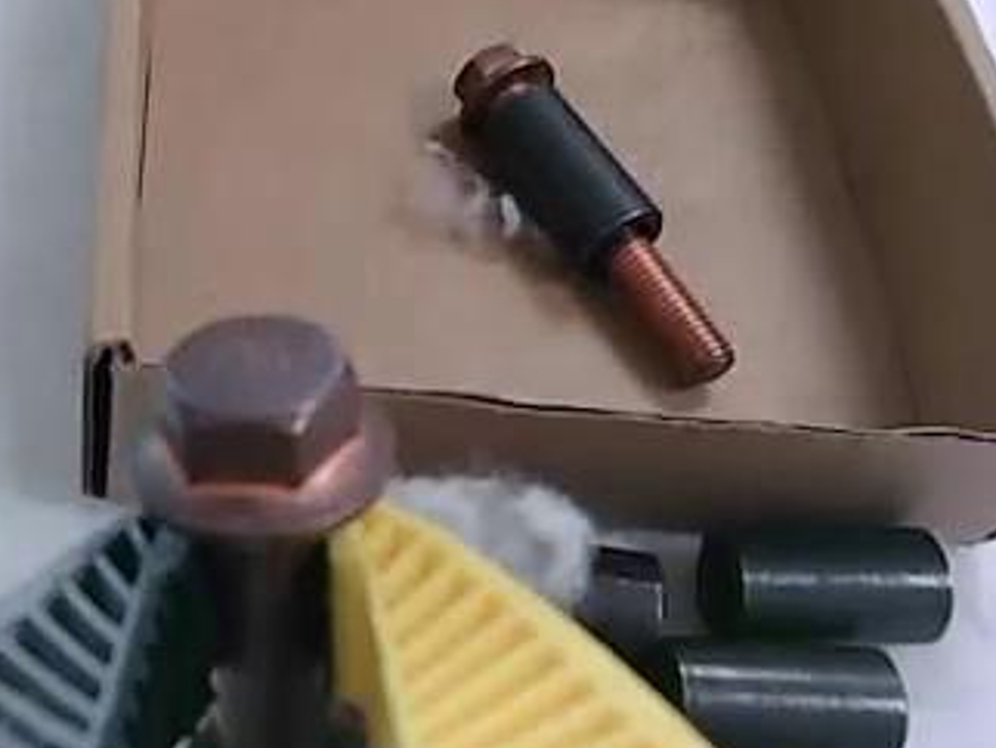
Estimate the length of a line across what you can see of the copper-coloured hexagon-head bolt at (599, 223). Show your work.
Real size: about 8.0 cm
Edges: (474, 58), (717, 378)
Apparent size = sqrt((717 - 474)^2 + (378 - 58)^2) = 402 px
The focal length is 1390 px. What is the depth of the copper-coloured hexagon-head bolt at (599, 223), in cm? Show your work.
Depth = focal length * real size / apparent size = 1390 * 8.0 / 402 = 27.7 cm
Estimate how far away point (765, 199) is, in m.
0.28
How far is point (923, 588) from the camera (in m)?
0.22
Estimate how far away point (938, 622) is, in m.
0.22
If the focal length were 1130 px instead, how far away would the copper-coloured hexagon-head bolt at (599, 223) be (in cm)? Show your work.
Depth = focal length * real size / apparent size = 1130 * 8.0 / 402 = 22.5 cm
